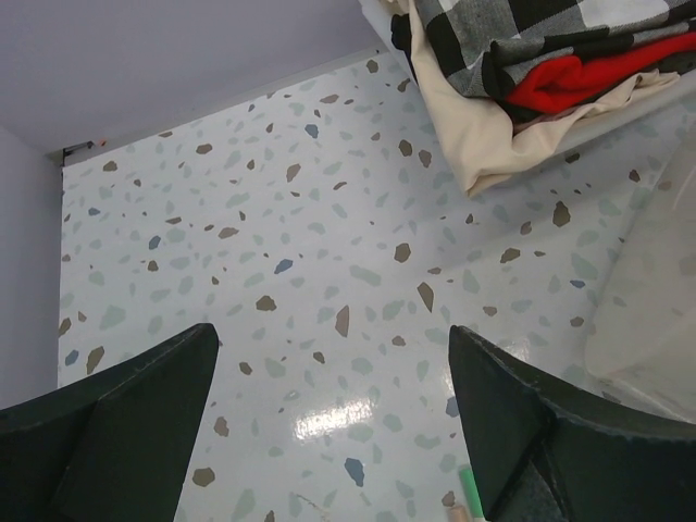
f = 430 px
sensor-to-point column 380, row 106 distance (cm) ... 44.5
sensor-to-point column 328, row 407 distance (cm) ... 33.9
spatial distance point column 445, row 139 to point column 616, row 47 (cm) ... 11.4
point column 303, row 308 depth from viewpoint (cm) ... 37.5
